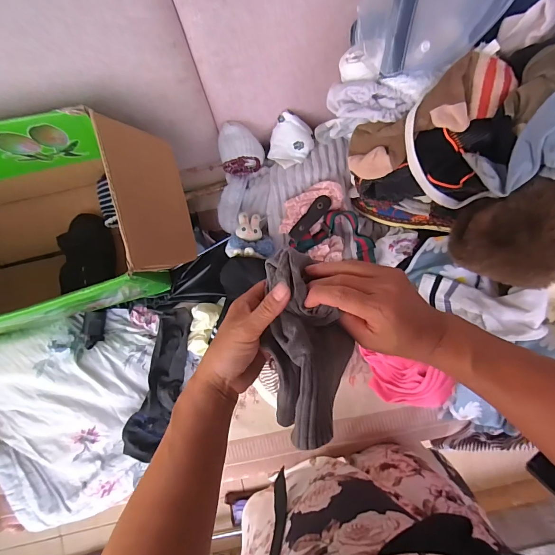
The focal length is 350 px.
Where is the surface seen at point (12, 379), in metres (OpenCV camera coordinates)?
(-0.459, 0.177, 0.607)

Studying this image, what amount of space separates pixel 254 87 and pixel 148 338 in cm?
47.9

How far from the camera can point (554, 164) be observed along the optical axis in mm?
364

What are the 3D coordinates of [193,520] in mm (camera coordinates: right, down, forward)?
(-65, 186, 269)

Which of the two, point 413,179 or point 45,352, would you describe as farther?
point 45,352

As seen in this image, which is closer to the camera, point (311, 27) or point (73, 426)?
point (311, 27)

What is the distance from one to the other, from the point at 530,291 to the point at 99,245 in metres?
0.684

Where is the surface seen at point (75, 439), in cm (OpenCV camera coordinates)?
(-37.1, 29.7, 64.4)

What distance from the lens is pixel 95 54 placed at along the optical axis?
1.520ft

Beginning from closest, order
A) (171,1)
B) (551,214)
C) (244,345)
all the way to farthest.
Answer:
(244,345), (551,214), (171,1)

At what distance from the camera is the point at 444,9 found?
1.332 ft

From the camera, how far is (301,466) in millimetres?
652

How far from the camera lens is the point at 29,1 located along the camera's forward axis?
40.1 cm

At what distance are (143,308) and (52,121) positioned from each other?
0.347m

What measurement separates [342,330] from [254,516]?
1.683ft

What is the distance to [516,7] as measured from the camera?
0.424 metres

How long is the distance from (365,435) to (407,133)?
52.3 cm

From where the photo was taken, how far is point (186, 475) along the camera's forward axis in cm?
27.4

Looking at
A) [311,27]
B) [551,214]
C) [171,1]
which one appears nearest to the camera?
[551,214]

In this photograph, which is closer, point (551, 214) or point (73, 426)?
point (551, 214)

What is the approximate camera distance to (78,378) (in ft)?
2.077

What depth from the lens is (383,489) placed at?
1.532 ft
